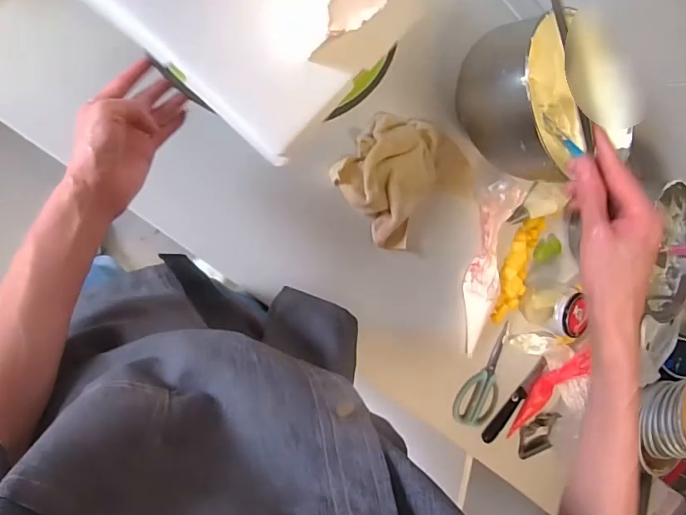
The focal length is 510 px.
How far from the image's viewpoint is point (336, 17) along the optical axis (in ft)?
1.358

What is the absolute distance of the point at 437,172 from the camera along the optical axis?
720mm

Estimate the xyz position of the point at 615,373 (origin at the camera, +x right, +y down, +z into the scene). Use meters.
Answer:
(0.211, 0.079, 0.341)

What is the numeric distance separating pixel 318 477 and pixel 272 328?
0.231 meters

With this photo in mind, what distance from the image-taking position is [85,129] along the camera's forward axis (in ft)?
1.234

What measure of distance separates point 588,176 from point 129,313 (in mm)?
398

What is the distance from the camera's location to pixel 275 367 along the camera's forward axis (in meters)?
0.325

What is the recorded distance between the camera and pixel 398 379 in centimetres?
80.2

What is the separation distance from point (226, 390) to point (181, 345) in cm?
5.7

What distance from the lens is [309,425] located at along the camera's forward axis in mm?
289

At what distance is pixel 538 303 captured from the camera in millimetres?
856

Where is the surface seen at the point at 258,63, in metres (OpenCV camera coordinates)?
(-0.073, -0.187, 0.463)

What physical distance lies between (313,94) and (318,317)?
22.4 centimetres

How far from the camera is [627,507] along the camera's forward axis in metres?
0.338

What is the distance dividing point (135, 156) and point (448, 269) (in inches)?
19.71

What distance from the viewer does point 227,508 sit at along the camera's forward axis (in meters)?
0.225

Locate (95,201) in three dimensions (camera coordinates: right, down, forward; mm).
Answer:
(-196, -48, 376)
